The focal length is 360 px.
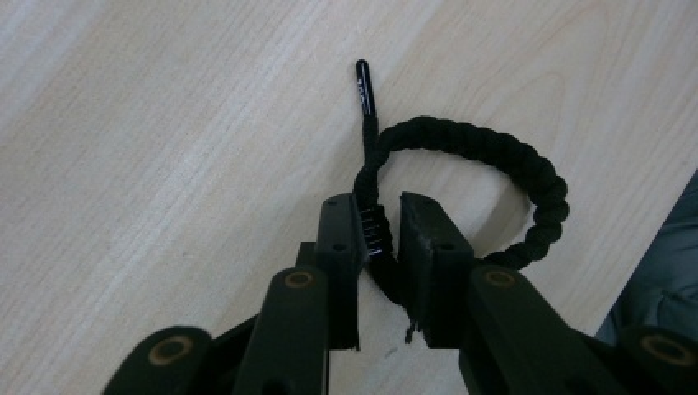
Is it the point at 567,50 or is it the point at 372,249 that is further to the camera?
the point at 567,50

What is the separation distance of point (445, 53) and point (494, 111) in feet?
0.083

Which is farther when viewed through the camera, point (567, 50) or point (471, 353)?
point (567, 50)

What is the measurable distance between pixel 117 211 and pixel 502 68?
0.427ft

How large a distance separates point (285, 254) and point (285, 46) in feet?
0.212

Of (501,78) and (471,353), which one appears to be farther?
(501,78)

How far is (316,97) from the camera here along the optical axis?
11.2cm

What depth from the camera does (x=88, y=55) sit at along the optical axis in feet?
0.341

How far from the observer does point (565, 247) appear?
4.76 inches

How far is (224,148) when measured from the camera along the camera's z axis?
10.8 centimetres

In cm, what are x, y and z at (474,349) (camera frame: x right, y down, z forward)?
(2.4, 2.9, 6.7)

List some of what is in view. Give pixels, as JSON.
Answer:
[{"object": "black braided bracelet", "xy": [494, 155]}]

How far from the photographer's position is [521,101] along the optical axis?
120 millimetres

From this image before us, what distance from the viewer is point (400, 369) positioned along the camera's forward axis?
0.113 meters

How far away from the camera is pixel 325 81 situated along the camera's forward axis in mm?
112

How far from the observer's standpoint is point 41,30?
102 millimetres

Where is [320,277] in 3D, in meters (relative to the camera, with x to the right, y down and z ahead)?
(-0.005, 0.015, 0.067)
